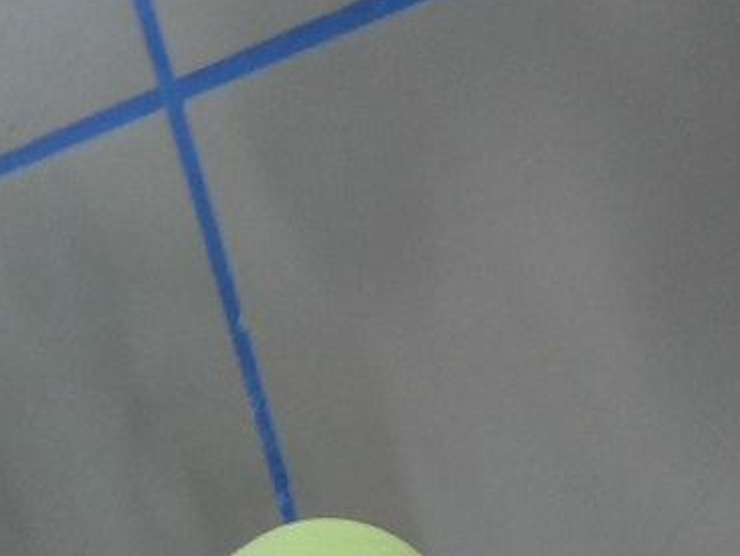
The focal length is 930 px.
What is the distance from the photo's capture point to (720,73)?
31.2cm

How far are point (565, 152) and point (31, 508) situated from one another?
34.5 cm

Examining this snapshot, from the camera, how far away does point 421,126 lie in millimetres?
364

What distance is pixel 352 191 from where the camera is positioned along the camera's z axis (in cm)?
38.3

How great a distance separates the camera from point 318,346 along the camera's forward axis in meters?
0.404

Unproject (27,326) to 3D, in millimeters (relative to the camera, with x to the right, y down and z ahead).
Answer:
(-174, 25, 480)

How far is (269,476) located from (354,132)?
0.163 meters

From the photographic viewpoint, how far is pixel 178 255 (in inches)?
16.86

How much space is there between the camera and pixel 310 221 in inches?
15.52

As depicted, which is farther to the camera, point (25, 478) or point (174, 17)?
point (25, 478)

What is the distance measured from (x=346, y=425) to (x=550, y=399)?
93 millimetres

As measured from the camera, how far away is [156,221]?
43.0 cm

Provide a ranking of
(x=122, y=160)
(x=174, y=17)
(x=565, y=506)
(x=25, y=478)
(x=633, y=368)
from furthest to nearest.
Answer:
(x=25, y=478)
(x=122, y=160)
(x=174, y=17)
(x=565, y=506)
(x=633, y=368)

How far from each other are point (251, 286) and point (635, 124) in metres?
0.180

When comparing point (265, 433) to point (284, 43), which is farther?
point (265, 433)

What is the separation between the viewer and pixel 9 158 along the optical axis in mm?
463

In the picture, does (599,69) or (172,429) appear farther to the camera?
(172,429)

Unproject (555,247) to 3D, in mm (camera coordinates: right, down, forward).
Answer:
(70, -11, 350)

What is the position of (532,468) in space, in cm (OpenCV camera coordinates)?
(6.5, 7.6, 37.1)

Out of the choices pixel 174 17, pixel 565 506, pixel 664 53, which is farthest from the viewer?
pixel 174 17

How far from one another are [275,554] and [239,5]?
0.286 metres

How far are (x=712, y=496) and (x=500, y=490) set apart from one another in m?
0.083

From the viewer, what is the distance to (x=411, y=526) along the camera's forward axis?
40.1 centimetres
